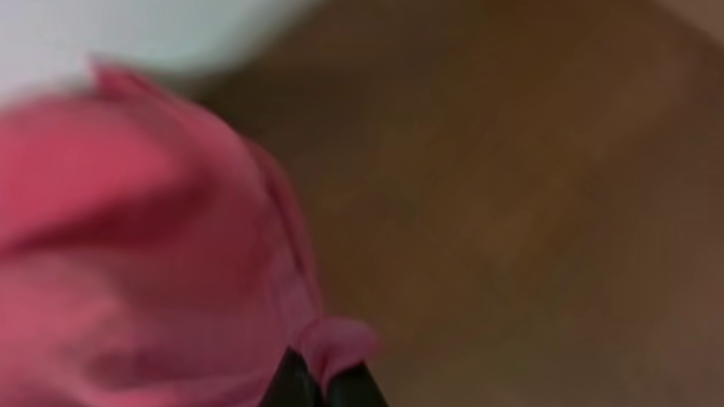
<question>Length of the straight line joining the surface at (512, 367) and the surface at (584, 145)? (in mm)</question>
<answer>Straight line: 200mm.</answer>
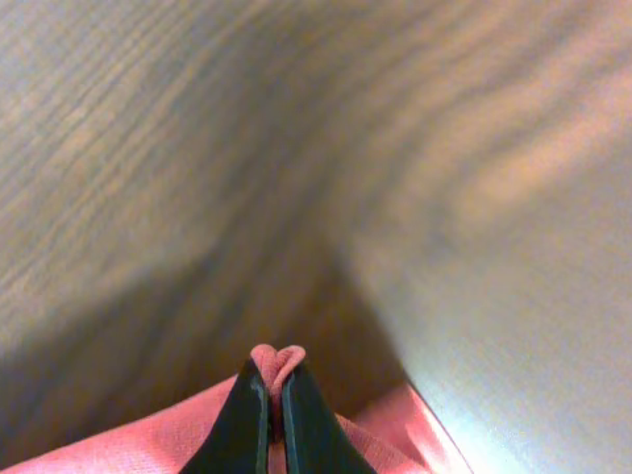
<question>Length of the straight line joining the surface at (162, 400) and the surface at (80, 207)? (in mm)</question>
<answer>Straight line: 87mm.</answer>
